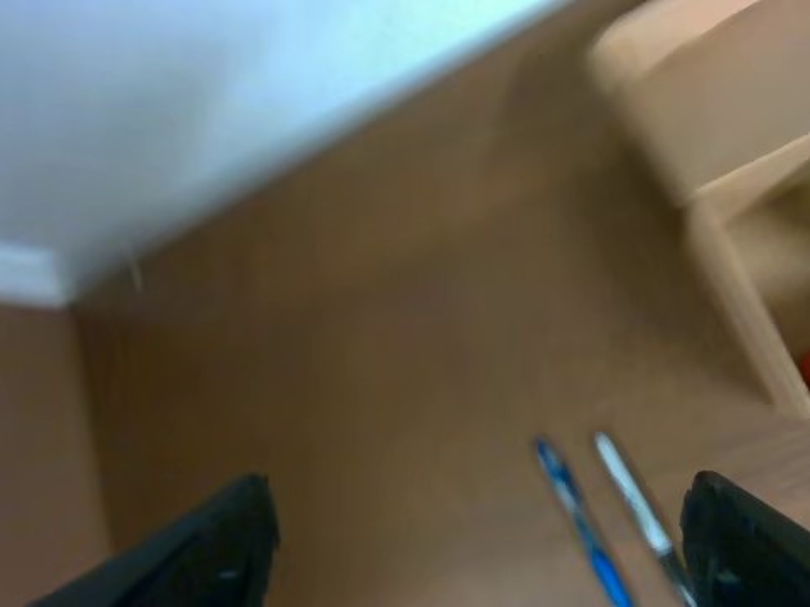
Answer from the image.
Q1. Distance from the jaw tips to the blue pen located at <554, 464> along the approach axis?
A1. About 24.6 cm.

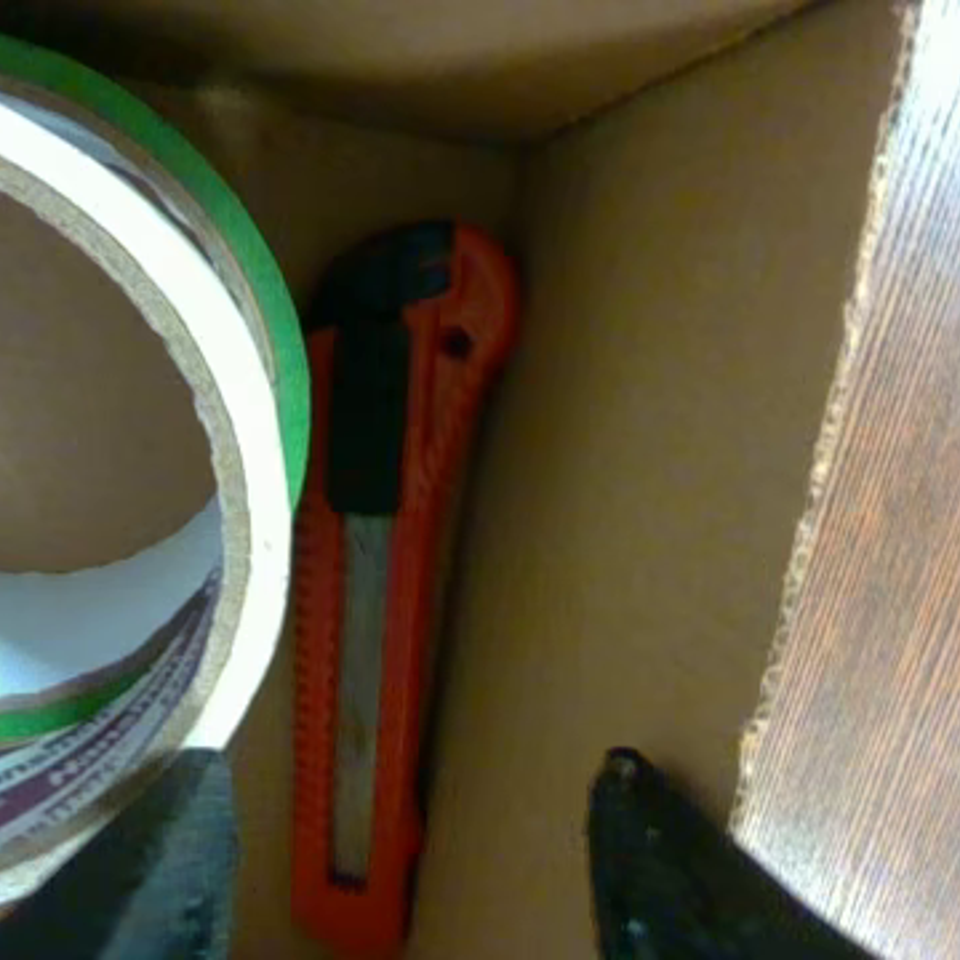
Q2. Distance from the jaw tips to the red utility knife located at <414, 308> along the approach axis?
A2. About 7.4 cm.

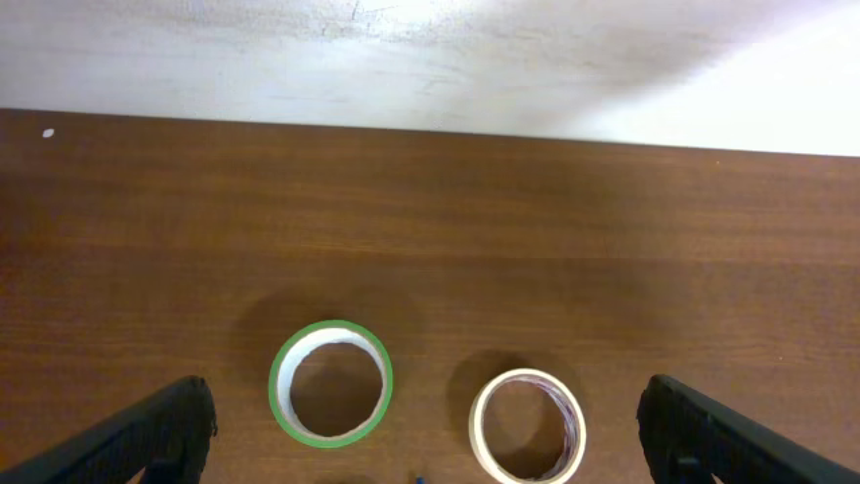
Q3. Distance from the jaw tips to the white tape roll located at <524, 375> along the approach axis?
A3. About 20.5 cm.

